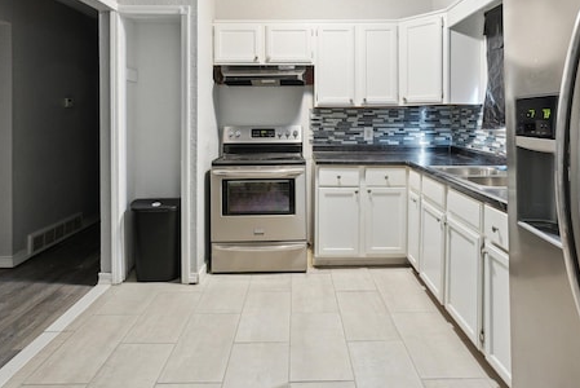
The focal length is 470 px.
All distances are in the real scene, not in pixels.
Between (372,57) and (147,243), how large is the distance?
2490mm

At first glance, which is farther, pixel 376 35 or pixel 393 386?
pixel 376 35

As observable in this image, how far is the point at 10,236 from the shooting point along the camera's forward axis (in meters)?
4.17

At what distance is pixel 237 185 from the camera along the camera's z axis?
3.93m

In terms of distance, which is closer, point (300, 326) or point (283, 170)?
point (300, 326)

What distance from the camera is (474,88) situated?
12.5ft

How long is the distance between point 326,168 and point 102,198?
180 cm

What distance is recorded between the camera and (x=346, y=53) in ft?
13.8

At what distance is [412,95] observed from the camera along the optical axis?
408cm

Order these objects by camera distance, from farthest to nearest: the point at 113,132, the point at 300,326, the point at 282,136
the point at 282,136
the point at 113,132
the point at 300,326

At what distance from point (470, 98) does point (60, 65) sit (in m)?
4.20

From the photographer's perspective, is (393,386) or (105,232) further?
(105,232)

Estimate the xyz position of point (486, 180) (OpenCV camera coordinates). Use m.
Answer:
(1.29, -0.09, 3.06)

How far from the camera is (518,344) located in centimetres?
137

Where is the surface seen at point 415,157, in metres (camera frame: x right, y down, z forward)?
(1.12, -0.33, 4.19)

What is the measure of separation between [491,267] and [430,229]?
1047 mm

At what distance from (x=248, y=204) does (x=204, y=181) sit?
41 centimetres

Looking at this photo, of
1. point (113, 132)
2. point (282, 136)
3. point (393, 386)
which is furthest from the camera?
point (282, 136)

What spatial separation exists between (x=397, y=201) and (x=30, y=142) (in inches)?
137

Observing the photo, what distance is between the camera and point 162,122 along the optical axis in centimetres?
399

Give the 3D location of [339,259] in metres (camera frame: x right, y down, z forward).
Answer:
(0.43, 0.57, 4.10)

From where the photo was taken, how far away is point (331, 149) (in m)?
4.61

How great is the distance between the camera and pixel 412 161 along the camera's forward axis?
3854mm
